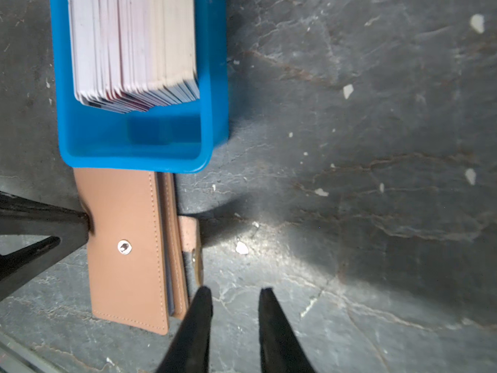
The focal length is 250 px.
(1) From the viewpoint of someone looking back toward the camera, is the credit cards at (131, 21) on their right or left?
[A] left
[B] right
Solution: B
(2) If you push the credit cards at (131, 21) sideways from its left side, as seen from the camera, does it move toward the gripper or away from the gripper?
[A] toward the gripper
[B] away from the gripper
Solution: A
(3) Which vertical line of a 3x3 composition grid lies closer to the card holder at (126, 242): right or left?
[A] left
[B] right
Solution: A
